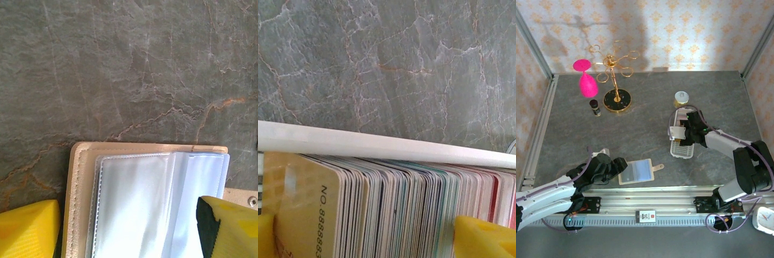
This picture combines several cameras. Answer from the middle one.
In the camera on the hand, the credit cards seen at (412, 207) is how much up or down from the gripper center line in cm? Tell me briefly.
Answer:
1.7 cm up in the tool frame.
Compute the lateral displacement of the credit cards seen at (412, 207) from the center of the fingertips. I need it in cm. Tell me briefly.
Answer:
1.5 cm right to line up with the credit cards seen at (412, 207).
